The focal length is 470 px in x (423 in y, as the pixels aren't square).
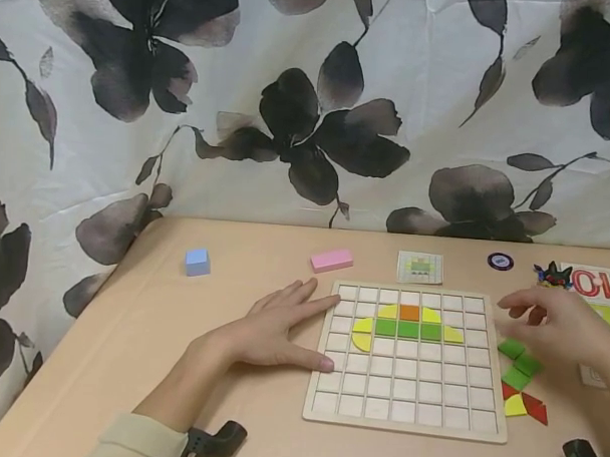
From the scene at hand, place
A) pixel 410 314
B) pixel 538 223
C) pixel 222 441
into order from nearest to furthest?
pixel 222 441 → pixel 410 314 → pixel 538 223

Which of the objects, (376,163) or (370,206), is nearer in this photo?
(376,163)

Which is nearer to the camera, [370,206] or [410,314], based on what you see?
[410,314]

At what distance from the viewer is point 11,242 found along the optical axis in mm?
541

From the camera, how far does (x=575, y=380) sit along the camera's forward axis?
1.757 feet

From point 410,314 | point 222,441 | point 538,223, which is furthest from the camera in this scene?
point 538,223

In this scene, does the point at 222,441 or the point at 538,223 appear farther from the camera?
the point at 538,223

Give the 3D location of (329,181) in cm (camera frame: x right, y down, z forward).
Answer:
(3.8, -8.0, 70.9)

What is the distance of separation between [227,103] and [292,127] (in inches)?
3.74

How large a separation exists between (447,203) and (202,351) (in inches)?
16.67

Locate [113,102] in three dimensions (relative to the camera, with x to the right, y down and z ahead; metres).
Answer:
(-0.221, -0.165, 0.571)

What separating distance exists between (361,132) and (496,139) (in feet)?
0.604

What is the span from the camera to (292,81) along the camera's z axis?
2.032ft

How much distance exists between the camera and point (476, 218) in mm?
710

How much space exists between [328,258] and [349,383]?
22.4cm

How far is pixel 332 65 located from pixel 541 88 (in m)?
0.267

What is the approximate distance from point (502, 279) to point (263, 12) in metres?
0.509

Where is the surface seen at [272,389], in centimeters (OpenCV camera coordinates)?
(-3.6, 20.7, 55.6)

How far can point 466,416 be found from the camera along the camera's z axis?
0.511 metres

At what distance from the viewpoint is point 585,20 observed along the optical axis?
0.488 metres

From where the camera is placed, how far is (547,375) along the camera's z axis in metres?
0.542

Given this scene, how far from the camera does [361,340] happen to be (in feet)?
1.960

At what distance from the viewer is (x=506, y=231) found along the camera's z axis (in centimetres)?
71.9
